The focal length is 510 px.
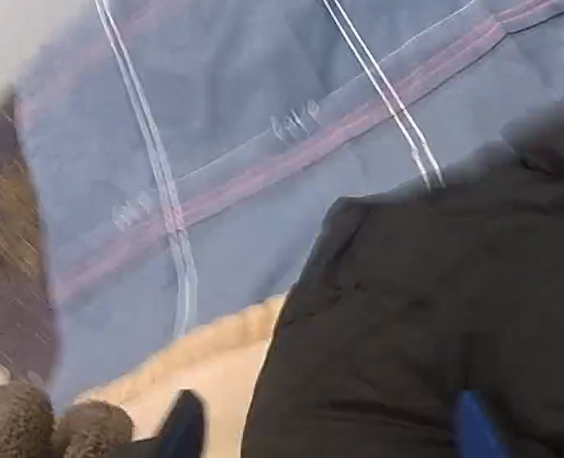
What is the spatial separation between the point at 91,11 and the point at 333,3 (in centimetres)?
42.0

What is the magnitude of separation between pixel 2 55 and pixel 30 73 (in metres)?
0.195

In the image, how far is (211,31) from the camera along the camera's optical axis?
67.6 cm

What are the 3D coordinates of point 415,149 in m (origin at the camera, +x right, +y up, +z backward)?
(0.145, 0.089, -0.539)

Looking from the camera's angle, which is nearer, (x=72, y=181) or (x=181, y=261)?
(x=181, y=261)

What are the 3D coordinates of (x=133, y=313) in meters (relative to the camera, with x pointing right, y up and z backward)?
(-0.195, -0.108, -0.640)

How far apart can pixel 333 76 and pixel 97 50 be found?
40.0 cm

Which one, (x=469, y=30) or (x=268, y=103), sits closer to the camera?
(x=469, y=30)

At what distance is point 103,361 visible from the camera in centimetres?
64.5

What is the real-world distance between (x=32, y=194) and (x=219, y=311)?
0.463 metres

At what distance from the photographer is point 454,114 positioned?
1.729ft

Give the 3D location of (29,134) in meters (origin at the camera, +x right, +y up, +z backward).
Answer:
(-0.442, 0.170, -0.799)

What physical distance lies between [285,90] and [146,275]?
0.298 meters

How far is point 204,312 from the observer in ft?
1.919

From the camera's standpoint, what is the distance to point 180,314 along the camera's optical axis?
60.3cm

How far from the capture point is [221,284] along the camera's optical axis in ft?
1.940

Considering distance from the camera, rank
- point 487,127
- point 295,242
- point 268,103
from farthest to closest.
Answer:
point 268,103
point 295,242
point 487,127

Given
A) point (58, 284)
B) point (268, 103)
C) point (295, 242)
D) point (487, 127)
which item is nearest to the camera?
point (487, 127)

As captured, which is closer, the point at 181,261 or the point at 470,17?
the point at 470,17

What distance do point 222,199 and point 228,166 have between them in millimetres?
45

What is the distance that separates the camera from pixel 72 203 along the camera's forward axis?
2.442 feet

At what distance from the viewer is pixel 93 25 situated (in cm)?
75.7

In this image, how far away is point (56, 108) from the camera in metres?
0.775
